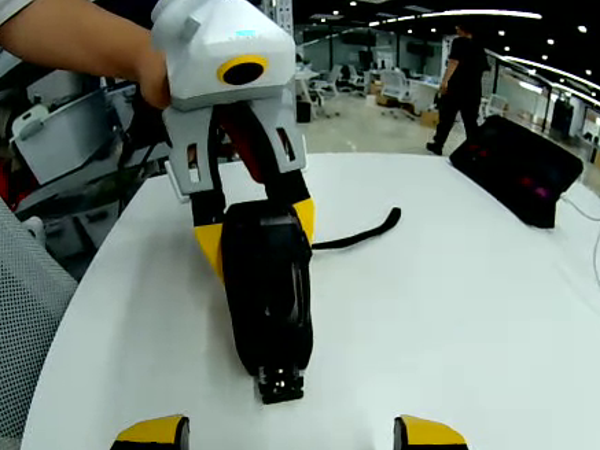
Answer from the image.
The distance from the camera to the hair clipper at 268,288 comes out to 149 mm.
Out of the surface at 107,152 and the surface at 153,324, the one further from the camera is the surface at 107,152.
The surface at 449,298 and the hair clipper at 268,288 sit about 154 mm from each other.
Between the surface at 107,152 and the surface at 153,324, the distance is 1061 mm.
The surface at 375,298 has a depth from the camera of 213 mm.
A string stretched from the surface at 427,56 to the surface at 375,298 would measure 5892 mm.
